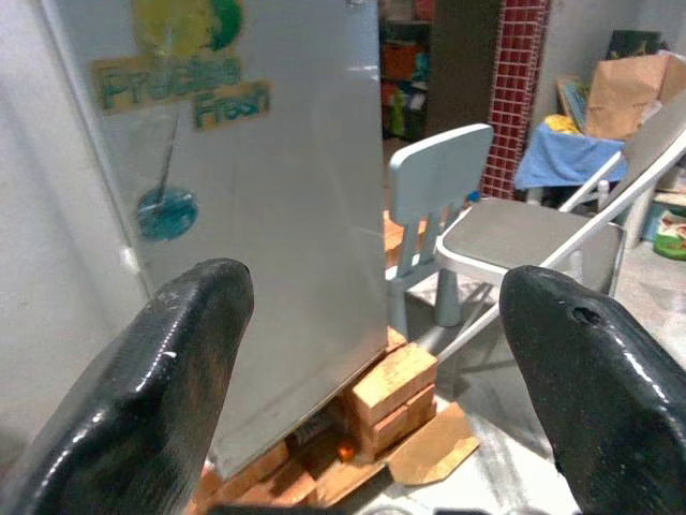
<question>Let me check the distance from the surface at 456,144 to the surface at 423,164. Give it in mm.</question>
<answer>~114 millimeters.</answer>
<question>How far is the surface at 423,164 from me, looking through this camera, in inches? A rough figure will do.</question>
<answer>~37 inches.</answer>
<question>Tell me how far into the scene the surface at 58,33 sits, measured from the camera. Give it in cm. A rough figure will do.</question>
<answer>~40 centimeters.</answer>
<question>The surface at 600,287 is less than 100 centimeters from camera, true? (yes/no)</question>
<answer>Yes.</answer>
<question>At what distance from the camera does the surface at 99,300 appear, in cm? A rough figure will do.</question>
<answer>~96 centimeters.</answer>
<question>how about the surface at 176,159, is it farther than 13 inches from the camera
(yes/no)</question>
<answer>Yes.</answer>
